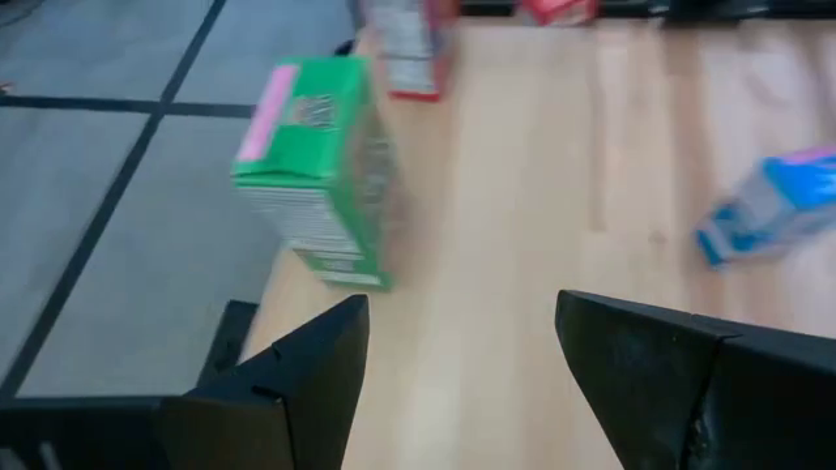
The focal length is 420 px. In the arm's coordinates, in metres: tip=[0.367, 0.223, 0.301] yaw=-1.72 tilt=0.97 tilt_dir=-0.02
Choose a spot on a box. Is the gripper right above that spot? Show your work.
Box: at (315, 169)
Where the gripper would land: (492, 425)
Offset right in the picture ≈ -0.054 m
Offset up in the picture ≈ 0.068 m
Picture right, in the arm's axes = (cos(yaw), sin(yaw)) = (cos(-1.72), sin(-1.72)) = (-0.149, -0.989)
Picture up, in the arm's axes = (-sin(yaw), cos(yaw)) = (0.989, -0.149)
Move = offset right · picture right + offset up · picture up = -0.054 · (-0.149, -0.989) + 0.068 · (0.989, -0.149) = (0.075, 0.043) m
Target = tip + move = (0.367, 0.223) + (0.075, 0.043) = (0.442, 0.266) m
Distance to move = √(0.075² + 0.043²) = 0.086 m
Lined up (within 0.02 m)? 0.086 ≥ 0.02, so no
